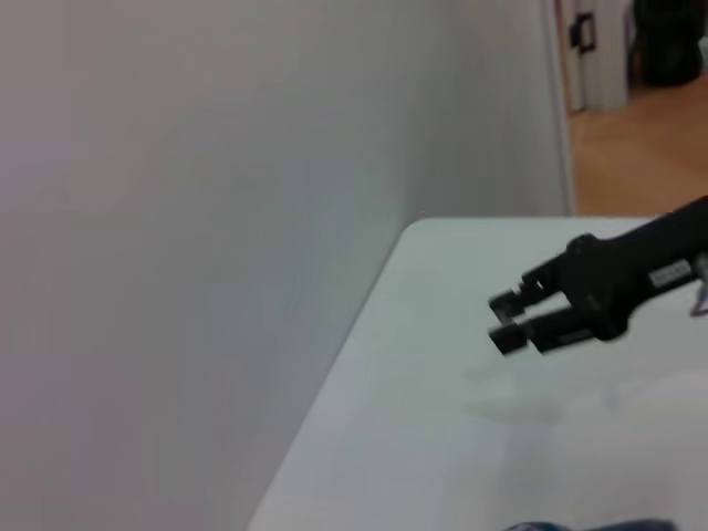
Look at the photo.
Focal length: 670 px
Please tell me the depth of the spot at pixel (x=658, y=97) as seen from the camera. Tell me briefly. The spot at pixel (x=658, y=97) sits about 1.891m away.
How far away does the spot at pixel (x=522, y=24) sit from the point where this was shot? Tell me briefly. 1.042m from the camera.
Identify whichever of the spot at pixel (x=438, y=267) and the spot at pixel (x=512, y=498) lies farther from the camera. Tell me briefly. the spot at pixel (x=438, y=267)
